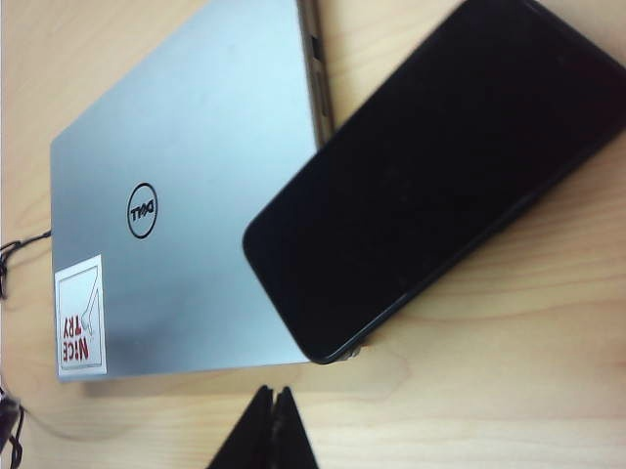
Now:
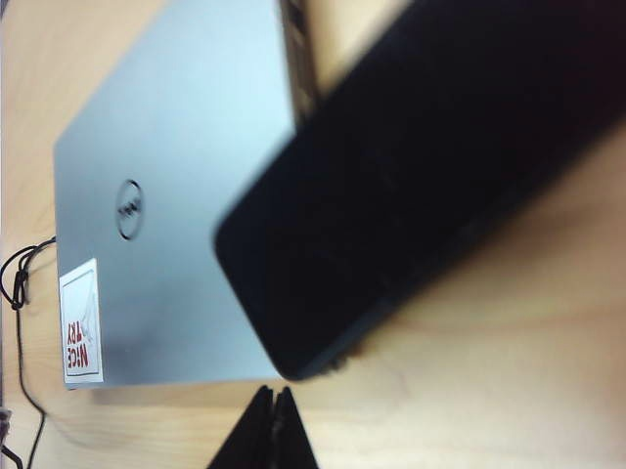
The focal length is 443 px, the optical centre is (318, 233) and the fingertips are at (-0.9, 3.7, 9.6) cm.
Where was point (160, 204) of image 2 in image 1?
[175, 207]
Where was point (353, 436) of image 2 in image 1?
[361, 412]
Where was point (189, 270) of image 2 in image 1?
[206, 267]
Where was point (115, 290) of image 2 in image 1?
[122, 286]
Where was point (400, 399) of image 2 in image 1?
[403, 379]
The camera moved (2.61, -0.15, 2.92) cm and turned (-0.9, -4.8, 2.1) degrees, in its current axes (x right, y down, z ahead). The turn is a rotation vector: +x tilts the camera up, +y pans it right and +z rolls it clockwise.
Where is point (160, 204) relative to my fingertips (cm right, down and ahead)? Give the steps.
Match in image 1: (175, 207)
Lens distortion: small
Without the rotation = (175, 207) rotated by (0.9, 4.8, -2.1) degrees = (214, 205)
Parallax in x = 214 - 160 = 54 px
Pixels from centre = 214 - 318 = -104 px
Depth = (focal length * move right - pixels from centre * move ahead) / parallax = (443 * 2.61 - (-104) * 2.92) / 54 = (1156.23 - (-303.68)) / 54 = 1459.91 / 54 = 27.0 cm
Right of the camera = (x - centre x) * depth / focal length = (160 - 318) * 27.0 / 443 = -9.6 cm
Down from the camera = (y - centre y) * depth / focal length = (204 - 233) * 27.0 / 443 = -1.8 cm
From the fingertips = (right, down, depth) - fingertips = (-9.6, -1.8, 27.0) - (-0.9, 3.7, 9.6) = (-8.7, -5.5, 17.4) cm
Between the fingers? no
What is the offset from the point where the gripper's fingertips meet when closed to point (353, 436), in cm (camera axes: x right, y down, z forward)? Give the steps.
Match in image 1: (361, 412)
Lens distortion: small
Without the rotation = (361, 412) rotated by (0.9, 4.8, -2.1) degrees = (405, 404)
Parallax in x = 405 - 353 = 52 px
Pixels from centre = 405 - 318 = 87 px
Depth = (focal length * move right - pixels from centre * move ahead) / parallax = (443 * 2.61 - 87 * 2.92) / 52 = (1156.23 - 254.04) / 52 = 902.19 / 52 = 17.3 cm
Right of the camera = (x - centre x) * depth / focal length = (353 - 318) * 17.3 / 443 = 1.4 cm
Down from the camera = (y - centre y) * depth / focal length = (436 - 233) * 17.3 / 443 = 7.9 cm
From the fingertips = (right, down, depth) - fingertips = (1.4, 7.9, 17.3) - (-0.9, 3.7, 9.6) = (2.3, 4.2, 7.7) cm
Between the fingers? no
